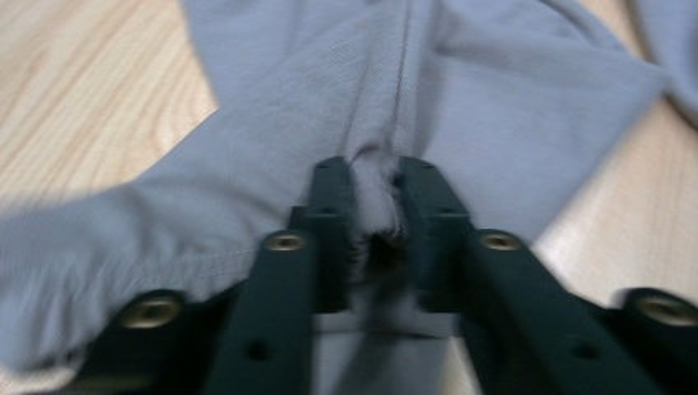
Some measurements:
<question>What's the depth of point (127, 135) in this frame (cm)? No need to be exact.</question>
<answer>14 centimeters</answer>
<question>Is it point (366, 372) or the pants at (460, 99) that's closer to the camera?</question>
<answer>point (366, 372)</answer>
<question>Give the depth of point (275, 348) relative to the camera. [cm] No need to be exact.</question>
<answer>5 centimeters</answer>
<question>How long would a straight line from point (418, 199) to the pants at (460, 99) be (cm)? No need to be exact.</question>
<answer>6 centimeters</answer>
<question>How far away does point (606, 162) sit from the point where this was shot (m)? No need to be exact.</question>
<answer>0.11 meters</answer>
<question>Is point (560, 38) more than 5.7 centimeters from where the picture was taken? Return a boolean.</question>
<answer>true</answer>
